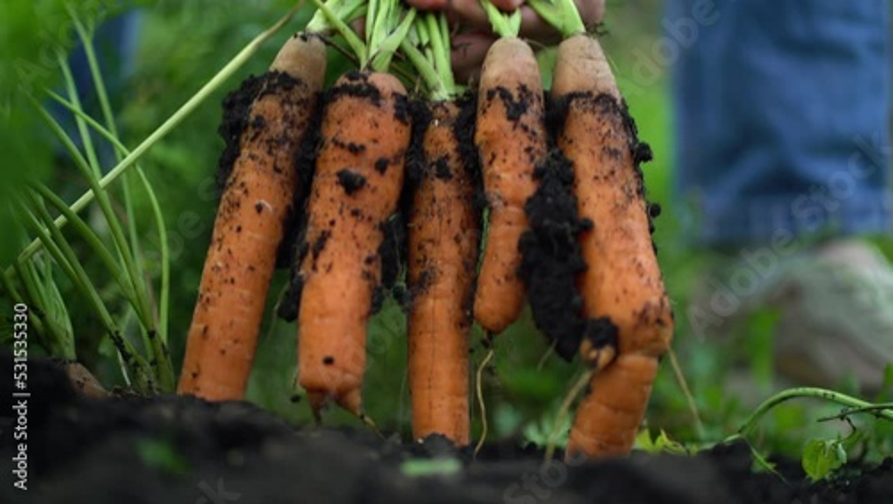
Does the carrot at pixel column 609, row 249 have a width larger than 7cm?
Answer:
No
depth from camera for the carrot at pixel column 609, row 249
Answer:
72.1cm
